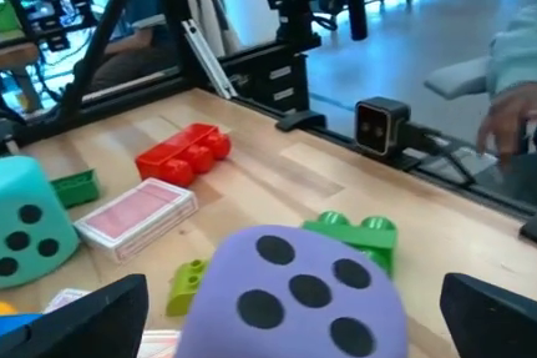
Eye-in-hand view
The gripper must shift which way to line up with the cyan die located at (0, 215), left or right? Format: JSON
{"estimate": "left"}
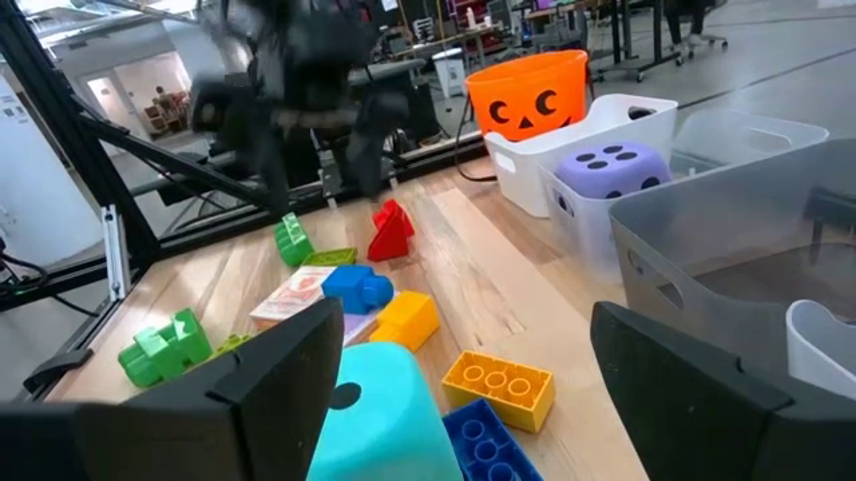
The gripper must shift which way to line up with the die located at (607, 171), left or right? Format: JSON
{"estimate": "right"}
